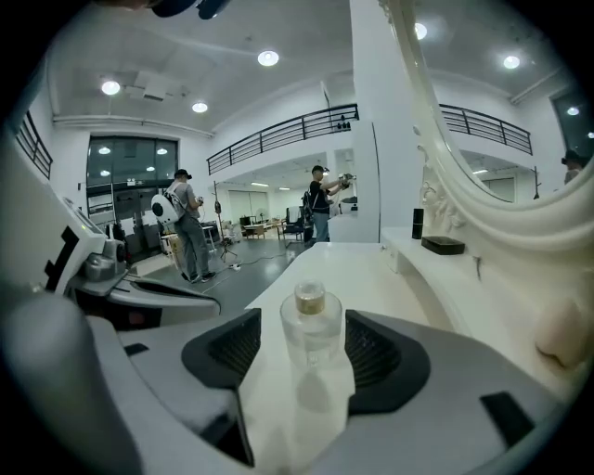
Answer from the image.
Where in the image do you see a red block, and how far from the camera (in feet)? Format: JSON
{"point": null, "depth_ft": null}
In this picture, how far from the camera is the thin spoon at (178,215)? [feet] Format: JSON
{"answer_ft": null}
Can you see the small container? Format: JSON
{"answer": true}
am i right that the point at (368,205) is further from camera than the point at (226,270)
Format: JSON
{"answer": false}
What distance separates the point at (251,200) from the camera? [feet] Format: JSON
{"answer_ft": 17.9}
